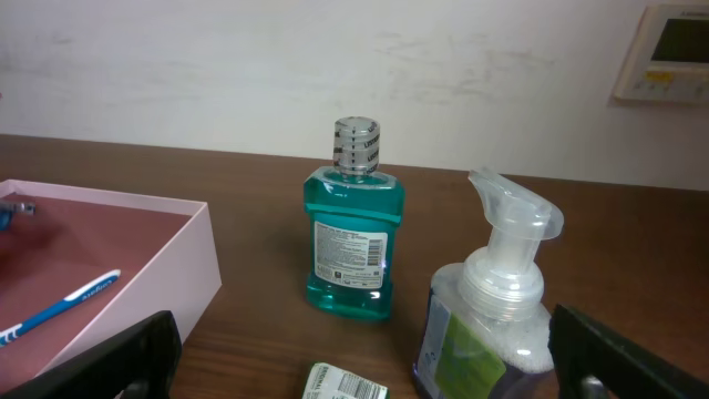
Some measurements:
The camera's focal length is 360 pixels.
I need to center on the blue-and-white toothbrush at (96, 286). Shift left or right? left
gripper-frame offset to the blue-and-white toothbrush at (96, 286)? left by 23.6 cm, down by 13.9 cm and forward by 19.2 cm
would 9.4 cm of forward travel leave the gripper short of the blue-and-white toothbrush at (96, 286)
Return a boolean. true
